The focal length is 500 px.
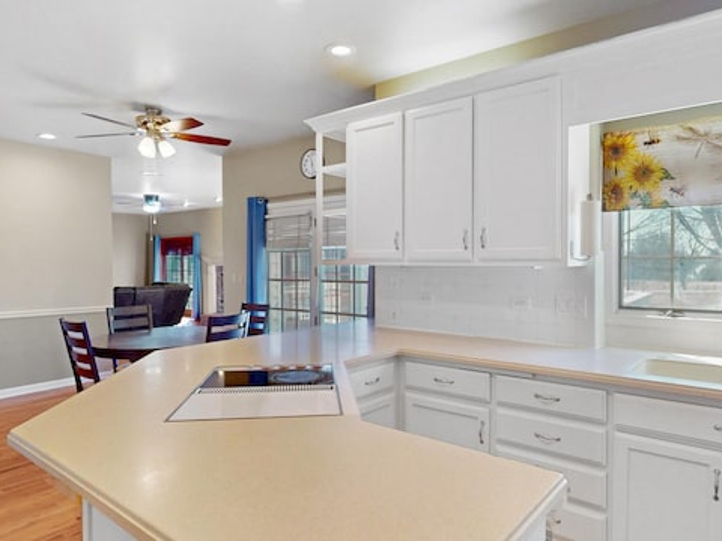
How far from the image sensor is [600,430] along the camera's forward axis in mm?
2043

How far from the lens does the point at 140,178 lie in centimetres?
714

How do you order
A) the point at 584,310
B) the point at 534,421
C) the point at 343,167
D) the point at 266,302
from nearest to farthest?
1. the point at 534,421
2. the point at 584,310
3. the point at 343,167
4. the point at 266,302

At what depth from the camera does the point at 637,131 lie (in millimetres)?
2570

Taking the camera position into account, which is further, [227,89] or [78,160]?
[78,160]

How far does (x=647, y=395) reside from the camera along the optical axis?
193 centimetres

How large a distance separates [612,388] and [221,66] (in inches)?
111

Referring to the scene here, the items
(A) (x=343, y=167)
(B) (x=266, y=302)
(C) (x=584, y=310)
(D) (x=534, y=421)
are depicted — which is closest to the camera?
(D) (x=534, y=421)

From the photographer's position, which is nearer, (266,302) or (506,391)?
(506,391)

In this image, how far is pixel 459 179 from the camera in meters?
2.72

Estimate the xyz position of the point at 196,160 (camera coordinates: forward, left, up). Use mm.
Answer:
(5919, 1917, 1289)

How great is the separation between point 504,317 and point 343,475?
2.06 meters

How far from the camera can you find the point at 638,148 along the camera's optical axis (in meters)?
2.56

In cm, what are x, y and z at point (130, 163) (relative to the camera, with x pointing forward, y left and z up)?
(615, 279, 130)

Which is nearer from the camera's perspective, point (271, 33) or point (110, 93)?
point (271, 33)

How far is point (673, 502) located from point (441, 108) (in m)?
2.11

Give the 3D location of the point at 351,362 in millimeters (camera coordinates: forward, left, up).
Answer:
(2333, 44, -428)

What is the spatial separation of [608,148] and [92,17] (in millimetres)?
2721

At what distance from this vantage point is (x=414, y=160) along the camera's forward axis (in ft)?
9.51

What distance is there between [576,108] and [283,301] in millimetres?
3497

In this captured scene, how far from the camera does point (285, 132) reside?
4.72m

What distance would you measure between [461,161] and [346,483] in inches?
80.7

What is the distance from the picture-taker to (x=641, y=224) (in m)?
2.67
